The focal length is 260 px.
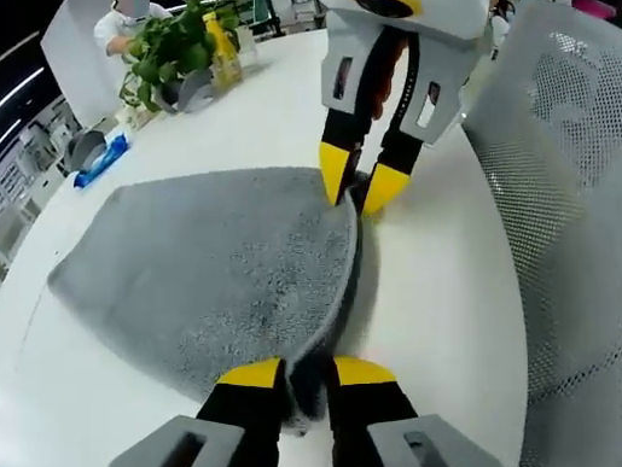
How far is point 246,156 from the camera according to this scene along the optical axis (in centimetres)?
26.8

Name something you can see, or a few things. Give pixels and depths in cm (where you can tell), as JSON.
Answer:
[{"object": "grey towel", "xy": [210, 269], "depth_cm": 16.0}, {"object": "mesh chair", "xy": [591, 227]}, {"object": "potted plant", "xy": [168, 46], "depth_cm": 40.8}, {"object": "white table", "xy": [265, 118], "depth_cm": 32.9}]

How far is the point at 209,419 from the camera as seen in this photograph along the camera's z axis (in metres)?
0.059

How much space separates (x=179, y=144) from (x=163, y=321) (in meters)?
0.322

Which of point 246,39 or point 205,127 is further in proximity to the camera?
point 246,39

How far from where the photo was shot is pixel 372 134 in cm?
24.5

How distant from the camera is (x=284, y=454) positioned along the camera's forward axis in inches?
3.55

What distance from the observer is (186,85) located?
1.372 ft

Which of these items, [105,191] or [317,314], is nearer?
[317,314]

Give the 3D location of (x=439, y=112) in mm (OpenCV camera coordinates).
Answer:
(67, -65, 113)

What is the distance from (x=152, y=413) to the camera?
11.0 centimetres

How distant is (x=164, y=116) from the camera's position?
21.49 inches

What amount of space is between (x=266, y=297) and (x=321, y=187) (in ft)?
0.298

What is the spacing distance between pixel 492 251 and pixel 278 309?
13.8cm

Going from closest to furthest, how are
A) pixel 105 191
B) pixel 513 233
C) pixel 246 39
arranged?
pixel 513 233 < pixel 105 191 < pixel 246 39

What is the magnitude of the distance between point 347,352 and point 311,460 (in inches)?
2.40

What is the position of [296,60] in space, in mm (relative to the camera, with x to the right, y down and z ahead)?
(-41, -467, 578)

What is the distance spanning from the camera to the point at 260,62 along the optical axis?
0.695 metres
